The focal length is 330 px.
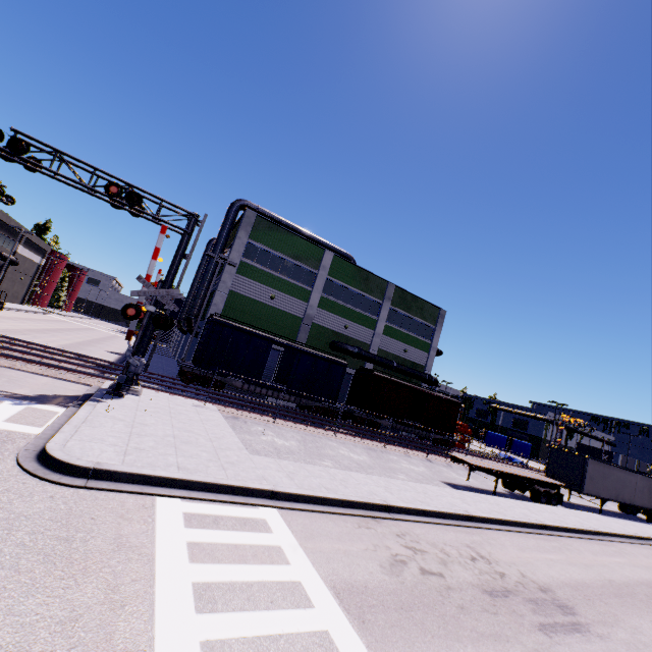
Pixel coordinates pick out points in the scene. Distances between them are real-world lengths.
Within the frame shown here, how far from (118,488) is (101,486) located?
0.32 meters

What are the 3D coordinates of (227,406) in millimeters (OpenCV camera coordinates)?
(-5626, 4635, 18656)

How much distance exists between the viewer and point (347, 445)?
19.8 metres

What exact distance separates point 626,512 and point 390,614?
38.5m

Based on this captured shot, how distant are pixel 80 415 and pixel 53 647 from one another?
790cm

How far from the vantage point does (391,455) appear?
21.1 meters

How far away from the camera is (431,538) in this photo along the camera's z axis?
9500 mm

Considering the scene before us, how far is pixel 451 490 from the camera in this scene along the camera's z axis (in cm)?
1533

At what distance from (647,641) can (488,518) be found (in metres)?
5.31

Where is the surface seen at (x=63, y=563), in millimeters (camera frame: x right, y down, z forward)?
(-3637, 3298, 4520)

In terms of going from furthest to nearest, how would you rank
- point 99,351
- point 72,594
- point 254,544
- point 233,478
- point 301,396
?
point 99,351 → point 301,396 → point 233,478 → point 254,544 → point 72,594

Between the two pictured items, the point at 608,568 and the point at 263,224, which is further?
the point at 263,224

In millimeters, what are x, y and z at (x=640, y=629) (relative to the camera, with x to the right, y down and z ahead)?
(7603, 7332, 7887)

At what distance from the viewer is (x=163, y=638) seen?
389 centimetres

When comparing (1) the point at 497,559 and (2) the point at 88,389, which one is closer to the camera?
(1) the point at 497,559

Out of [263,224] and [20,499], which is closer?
[20,499]

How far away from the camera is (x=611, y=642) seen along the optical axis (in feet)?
22.6

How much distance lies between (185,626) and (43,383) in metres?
13.1

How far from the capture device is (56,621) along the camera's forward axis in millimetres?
3686

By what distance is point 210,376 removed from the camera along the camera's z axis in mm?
21844

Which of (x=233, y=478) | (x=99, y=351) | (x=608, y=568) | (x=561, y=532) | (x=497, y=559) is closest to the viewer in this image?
(x=233, y=478)

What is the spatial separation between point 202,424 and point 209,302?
18.8 meters

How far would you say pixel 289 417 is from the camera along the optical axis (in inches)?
896
